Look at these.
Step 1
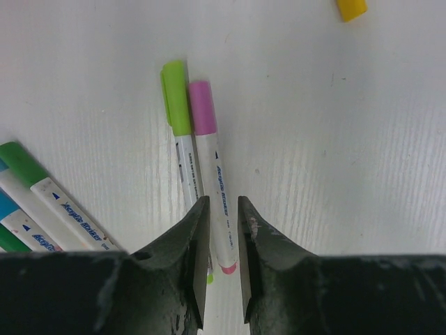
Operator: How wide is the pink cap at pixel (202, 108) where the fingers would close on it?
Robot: 1.3 centimetres
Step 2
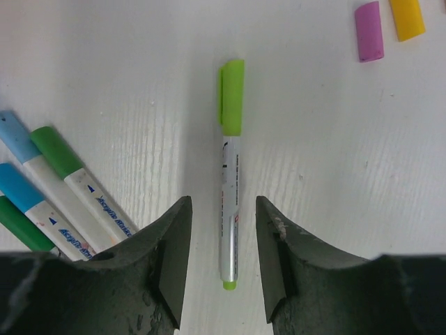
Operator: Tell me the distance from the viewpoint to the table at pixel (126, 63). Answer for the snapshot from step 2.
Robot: 15.2 centimetres
